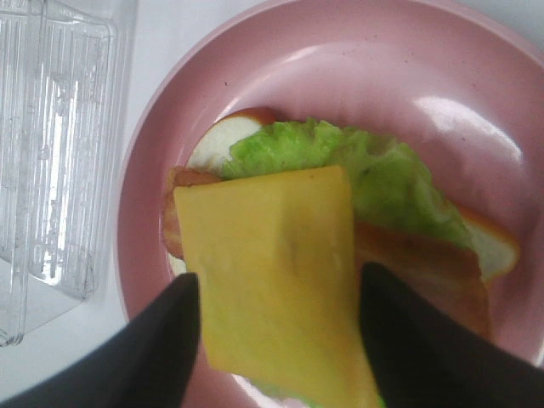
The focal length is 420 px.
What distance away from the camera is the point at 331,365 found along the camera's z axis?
0.13 metres

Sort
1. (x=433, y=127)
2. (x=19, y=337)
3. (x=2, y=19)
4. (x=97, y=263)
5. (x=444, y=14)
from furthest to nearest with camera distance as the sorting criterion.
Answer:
(x=2, y=19) > (x=97, y=263) > (x=19, y=337) > (x=433, y=127) > (x=444, y=14)

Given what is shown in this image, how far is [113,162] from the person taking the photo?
24.6cm

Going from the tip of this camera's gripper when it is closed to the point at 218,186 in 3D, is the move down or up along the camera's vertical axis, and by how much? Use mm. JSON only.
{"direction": "up", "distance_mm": 32}

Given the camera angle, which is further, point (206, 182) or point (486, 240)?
point (206, 182)

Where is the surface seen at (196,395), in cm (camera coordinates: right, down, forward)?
(-3.6, 9.7, 20.1)

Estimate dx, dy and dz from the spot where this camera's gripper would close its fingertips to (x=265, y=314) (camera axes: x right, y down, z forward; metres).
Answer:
(-0.003, 0.011, 0.023)

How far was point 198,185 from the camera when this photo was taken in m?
0.17

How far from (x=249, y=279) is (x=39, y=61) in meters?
0.22

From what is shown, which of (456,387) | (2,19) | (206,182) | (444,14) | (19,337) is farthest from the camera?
(2,19)

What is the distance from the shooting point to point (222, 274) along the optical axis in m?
0.15

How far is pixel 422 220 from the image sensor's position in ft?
0.45

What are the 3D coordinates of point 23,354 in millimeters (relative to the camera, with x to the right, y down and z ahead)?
(-178, 119, 307)

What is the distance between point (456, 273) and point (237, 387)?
0.404 feet

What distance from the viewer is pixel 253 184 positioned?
143 millimetres

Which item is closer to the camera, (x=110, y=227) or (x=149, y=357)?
(x=149, y=357)

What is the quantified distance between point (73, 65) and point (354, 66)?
0.18 m

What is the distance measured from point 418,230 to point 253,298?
59 millimetres

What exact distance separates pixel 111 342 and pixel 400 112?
124mm

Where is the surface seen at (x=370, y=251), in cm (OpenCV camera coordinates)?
(3.3, 2.1, 14.2)

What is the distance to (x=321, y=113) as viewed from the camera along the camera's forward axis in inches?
6.82

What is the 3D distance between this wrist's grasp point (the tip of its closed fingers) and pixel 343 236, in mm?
29

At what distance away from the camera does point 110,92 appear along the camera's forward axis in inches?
9.55

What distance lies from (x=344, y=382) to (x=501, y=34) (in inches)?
4.40

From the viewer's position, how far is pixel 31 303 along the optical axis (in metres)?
0.28

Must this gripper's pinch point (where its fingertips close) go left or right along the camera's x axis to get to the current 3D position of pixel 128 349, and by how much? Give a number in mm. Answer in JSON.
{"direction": "left", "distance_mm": 27}

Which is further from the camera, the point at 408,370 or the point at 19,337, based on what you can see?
the point at 19,337
